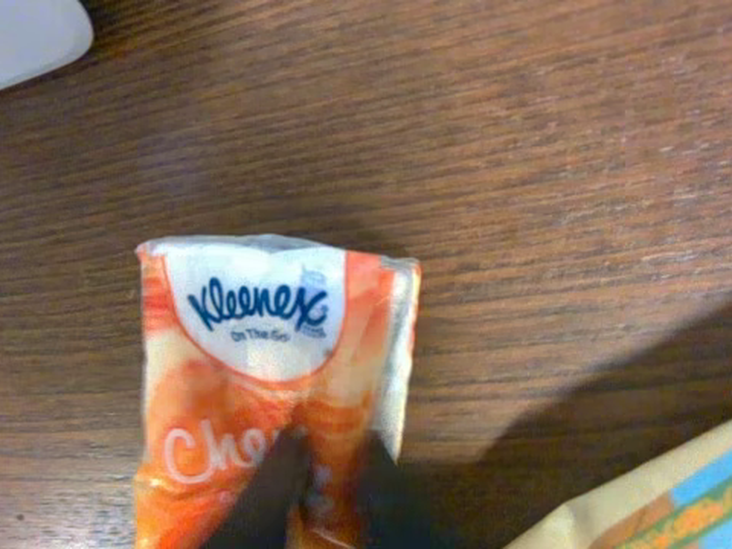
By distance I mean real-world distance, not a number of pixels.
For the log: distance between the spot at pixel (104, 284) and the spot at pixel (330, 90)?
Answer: about 0.073 metres
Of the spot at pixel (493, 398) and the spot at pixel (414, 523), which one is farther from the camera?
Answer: the spot at pixel (493, 398)
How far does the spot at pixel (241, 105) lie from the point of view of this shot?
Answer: about 0.110 metres
